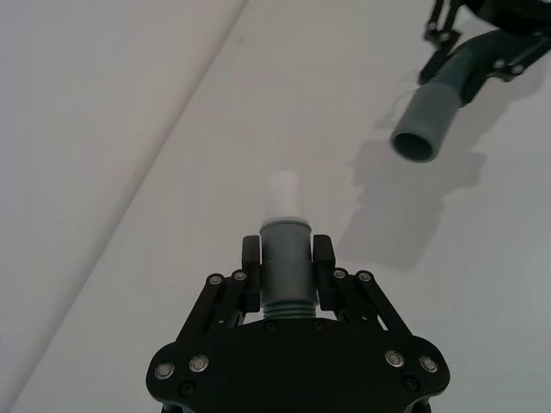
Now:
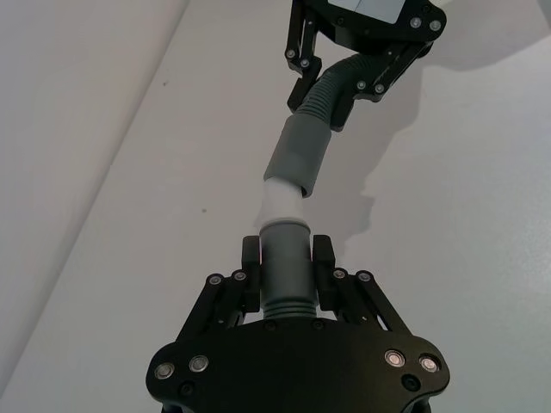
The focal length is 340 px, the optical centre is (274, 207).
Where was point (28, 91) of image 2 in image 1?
[111, 43]
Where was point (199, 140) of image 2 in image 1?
[269, 110]
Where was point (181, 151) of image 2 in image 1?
[250, 119]
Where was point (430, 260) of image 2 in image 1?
[512, 266]
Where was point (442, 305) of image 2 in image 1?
[522, 317]
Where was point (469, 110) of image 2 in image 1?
out of view
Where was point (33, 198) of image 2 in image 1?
[104, 148]
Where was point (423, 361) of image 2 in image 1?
on the gripper
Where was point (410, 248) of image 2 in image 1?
[491, 250]
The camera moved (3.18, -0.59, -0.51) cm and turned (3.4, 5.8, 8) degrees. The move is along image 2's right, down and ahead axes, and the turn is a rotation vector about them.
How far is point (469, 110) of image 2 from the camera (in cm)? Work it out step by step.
Match in image 1: out of view, so can't triangulate
Depth by eye ≈ 33.3 cm
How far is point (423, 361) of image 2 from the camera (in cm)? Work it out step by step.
Match in image 1: it moves with the camera, so can't triangulate
Depth by eye ≈ 10.0 cm
